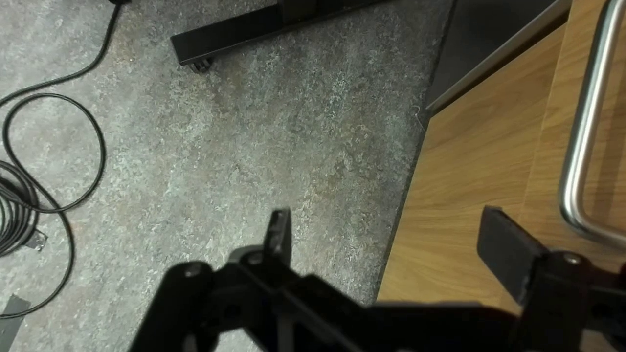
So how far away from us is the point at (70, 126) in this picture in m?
0.880 metres.
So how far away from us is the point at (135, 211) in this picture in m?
0.865 metres.
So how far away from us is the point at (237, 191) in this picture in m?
0.881 metres.
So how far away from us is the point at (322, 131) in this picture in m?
0.910 metres.
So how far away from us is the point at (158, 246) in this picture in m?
0.858 metres.
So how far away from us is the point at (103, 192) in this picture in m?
0.866 metres.
